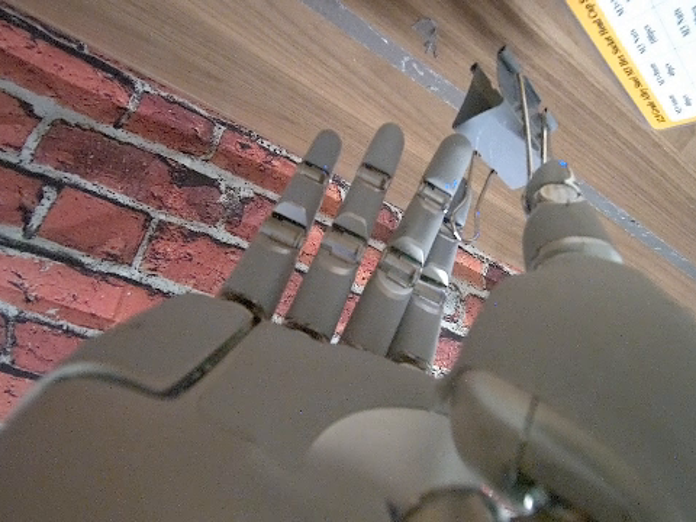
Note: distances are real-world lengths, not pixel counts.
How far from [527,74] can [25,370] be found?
54.2 cm

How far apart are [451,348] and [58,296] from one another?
500 millimetres

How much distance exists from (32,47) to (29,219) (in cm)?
18.2

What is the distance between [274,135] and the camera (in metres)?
0.42

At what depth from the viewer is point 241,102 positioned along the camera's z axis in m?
0.37

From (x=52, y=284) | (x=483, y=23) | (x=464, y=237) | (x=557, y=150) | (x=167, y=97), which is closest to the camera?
(x=483, y=23)

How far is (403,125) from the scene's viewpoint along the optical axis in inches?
11.41

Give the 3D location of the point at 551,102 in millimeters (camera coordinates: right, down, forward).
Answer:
(132, -95, 200)

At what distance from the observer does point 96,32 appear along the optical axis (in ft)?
1.15

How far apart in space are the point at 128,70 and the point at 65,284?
238mm

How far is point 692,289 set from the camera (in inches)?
15.04

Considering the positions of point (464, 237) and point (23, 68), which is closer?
point (23, 68)

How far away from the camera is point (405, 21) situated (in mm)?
191

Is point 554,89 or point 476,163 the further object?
point 476,163

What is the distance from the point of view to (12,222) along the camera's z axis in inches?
14.19

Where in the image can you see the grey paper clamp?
(502,123)

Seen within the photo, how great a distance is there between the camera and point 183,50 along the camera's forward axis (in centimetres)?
31.8

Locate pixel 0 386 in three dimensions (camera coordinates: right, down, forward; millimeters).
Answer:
(-375, 128, 386)
